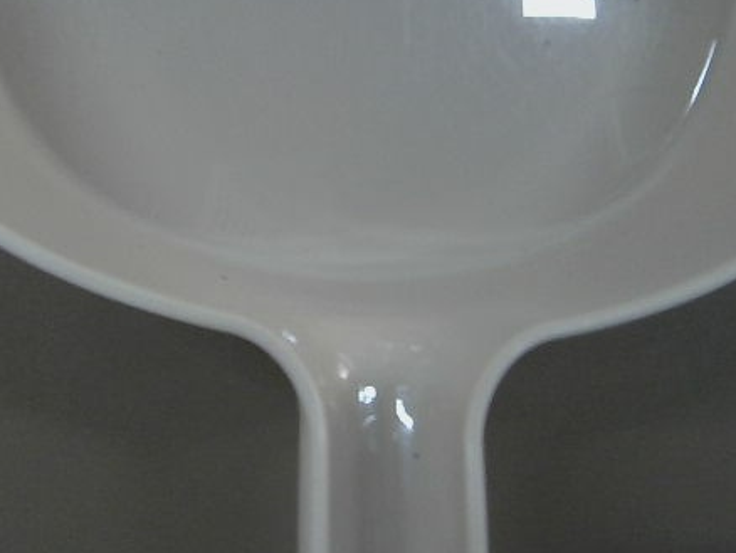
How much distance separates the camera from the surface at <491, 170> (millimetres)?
200 mm
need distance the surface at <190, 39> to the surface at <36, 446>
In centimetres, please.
10.8 cm
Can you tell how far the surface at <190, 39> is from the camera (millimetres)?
193 mm
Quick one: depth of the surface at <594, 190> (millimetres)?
201 mm
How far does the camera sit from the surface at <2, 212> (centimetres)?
14.6 cm
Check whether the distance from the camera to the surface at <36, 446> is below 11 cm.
no
